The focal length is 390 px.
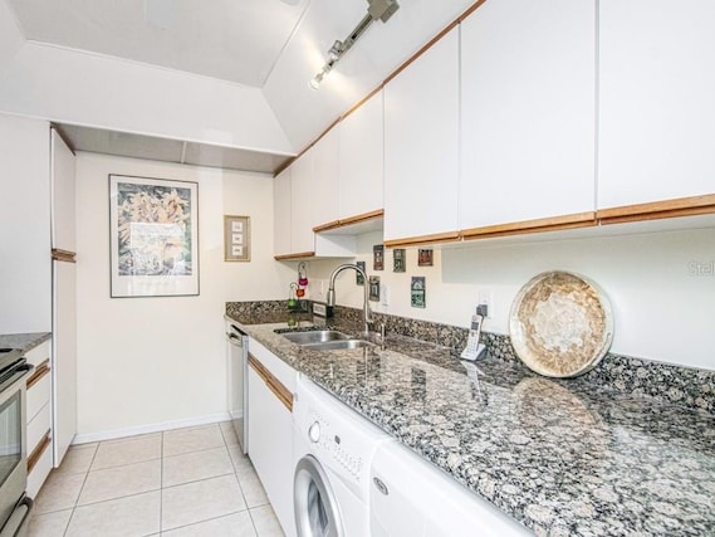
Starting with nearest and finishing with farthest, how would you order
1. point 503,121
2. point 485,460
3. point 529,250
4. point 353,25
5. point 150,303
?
point 485,460 → point 503,121 → point 529,250 → point 353,25 → point 150,303

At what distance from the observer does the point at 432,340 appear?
6.00 feet

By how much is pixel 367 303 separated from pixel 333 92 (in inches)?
45.0

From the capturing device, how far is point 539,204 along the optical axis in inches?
39.9

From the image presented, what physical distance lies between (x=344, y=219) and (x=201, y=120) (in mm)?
1302

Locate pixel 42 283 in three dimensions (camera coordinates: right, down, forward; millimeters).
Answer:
(-1786, 85, 2201)

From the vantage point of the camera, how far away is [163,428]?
297 cm

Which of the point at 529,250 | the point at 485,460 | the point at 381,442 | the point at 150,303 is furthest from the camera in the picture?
the point at 150,303

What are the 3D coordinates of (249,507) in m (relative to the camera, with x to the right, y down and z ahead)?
(-0.56, 1.25, 2.02)

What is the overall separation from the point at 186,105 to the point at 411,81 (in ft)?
5.45

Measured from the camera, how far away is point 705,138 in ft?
2.32

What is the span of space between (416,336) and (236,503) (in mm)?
1308

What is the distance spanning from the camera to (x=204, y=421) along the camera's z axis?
3.11 m

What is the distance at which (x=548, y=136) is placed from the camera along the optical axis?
3.24ft

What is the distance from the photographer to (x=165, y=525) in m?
1.88

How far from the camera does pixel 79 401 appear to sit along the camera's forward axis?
9.09ft

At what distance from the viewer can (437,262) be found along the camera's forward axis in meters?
1.85

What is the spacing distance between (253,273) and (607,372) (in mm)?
2747

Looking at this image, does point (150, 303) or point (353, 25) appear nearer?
point (353, 25)

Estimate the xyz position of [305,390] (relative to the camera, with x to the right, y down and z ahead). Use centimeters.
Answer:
(-18, 42, 133)

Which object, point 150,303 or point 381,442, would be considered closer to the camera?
point 381,442

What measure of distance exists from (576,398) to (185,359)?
9.32 ft

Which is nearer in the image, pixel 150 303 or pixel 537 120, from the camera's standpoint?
pixel 537 120
